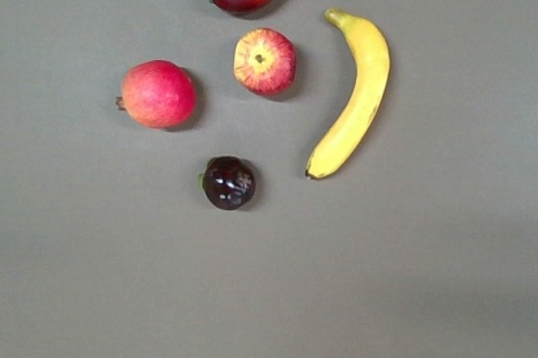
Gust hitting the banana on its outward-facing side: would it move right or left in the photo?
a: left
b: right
a
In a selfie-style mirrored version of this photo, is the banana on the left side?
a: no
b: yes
b
